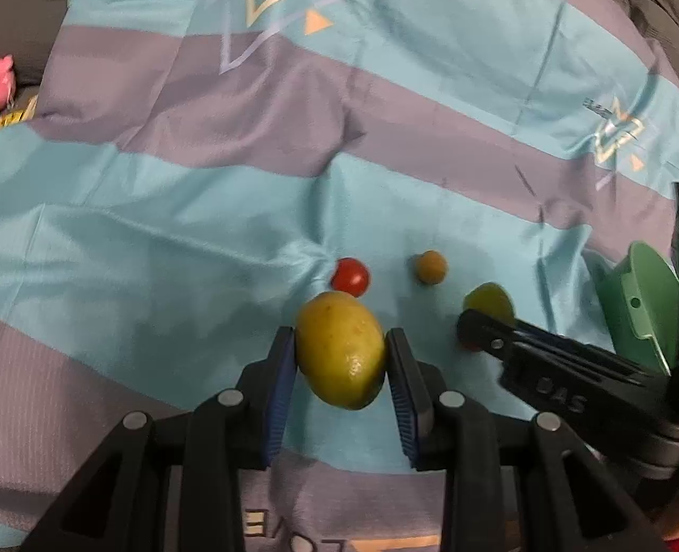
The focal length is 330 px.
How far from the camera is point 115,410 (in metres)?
0.153

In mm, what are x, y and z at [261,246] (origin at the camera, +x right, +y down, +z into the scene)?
(-53, -19, 216)

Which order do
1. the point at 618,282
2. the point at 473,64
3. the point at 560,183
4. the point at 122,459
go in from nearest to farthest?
the point at 122,459 < the point at 618,282 < the point at 473,64 < the point at 560,183

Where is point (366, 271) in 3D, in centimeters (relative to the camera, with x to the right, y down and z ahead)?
(1.9, -0.3, 23.2)

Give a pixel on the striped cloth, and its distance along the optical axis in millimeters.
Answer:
[132,227], 185 millimeters

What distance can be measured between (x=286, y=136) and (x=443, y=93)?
215 mm

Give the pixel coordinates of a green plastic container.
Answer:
[644,302]

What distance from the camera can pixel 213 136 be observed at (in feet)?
0.948

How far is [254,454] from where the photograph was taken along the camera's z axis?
0.066 metres

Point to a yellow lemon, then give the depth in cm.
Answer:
(342, 355), 10.3 cm

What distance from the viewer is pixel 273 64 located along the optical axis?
282mm

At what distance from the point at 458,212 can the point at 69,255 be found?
342 mm

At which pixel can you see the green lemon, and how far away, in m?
[489, 300], 0.180 m

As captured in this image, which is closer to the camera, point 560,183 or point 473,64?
point 473,64

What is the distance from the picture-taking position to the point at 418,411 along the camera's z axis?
75 mm

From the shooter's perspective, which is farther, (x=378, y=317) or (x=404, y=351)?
(x=378, y=317)

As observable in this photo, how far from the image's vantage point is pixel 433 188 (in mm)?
290

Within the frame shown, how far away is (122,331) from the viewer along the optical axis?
7.05 inches

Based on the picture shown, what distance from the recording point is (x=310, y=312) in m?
0.115

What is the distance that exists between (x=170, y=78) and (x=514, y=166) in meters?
0.445

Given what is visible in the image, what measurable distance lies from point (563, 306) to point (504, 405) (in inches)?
5.12
